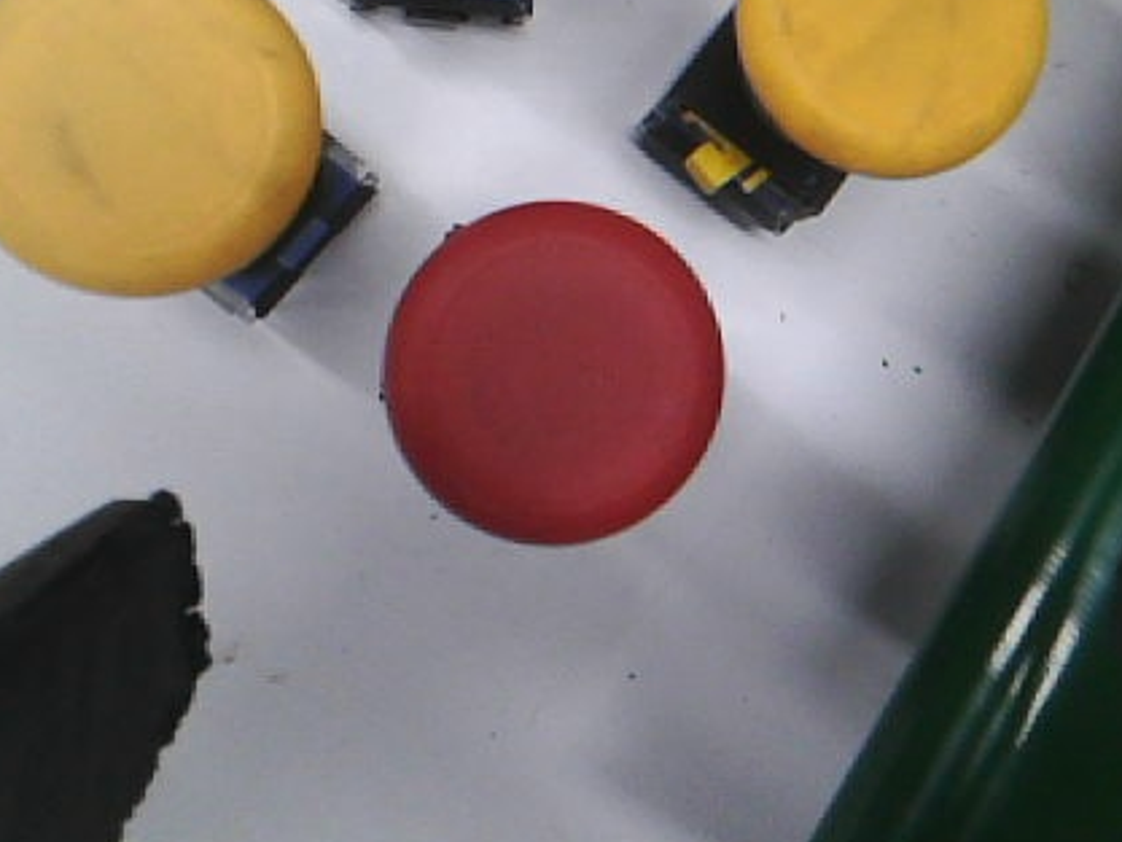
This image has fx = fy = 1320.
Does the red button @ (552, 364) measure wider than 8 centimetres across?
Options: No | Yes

No

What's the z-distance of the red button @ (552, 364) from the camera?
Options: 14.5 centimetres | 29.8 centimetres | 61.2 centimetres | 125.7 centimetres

14.5 centimetres

